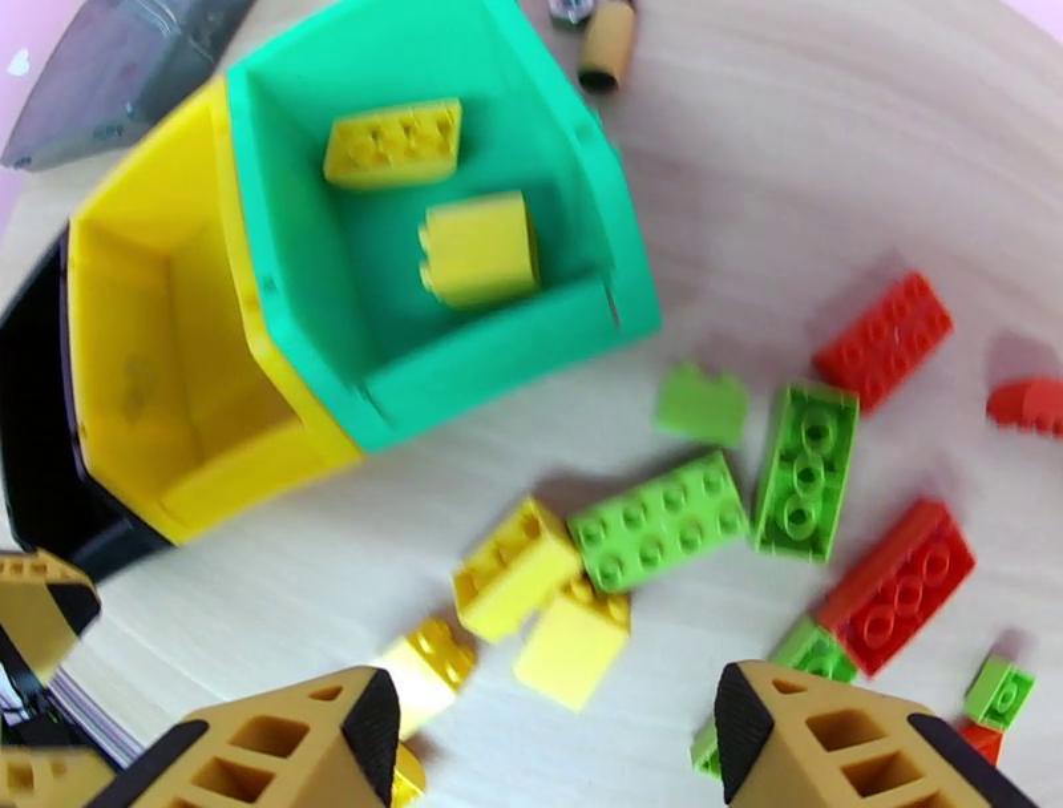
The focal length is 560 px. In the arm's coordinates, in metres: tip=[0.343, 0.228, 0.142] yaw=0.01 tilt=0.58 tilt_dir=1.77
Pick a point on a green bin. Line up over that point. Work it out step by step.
Green bin: pixel (439, 359)
Spot straight below the gripper: (592, 577)
Error right in the picture ≈ -0.049 m
Error up in the picture ≈ 0.077 m
Picture right, in the arm's axes = (cos(yaw), sin(yaw)) = (cos(0.01), sin(0.01)) = (1.000, 0.010)
Picture up, in the arm's axes = (-sin(yaw), cos(yaw)) = (-0.010, 1.000)
Move = error right × picture right + error up × picture up = -0.049 × (1.000, 0.010) + 0.077 × (-0.010, 1.000) = (-0.050, 0.077) m
Goal = tip + move = (0.343, 0.228) + (-0.050, 0.077) = (0.293, 0.305) m
Distance to move = √((-0.050)² + 0.077²) = 0.092 m
Already lined up (within 0.02 m)? 0.092 ≥ 0.02, so no
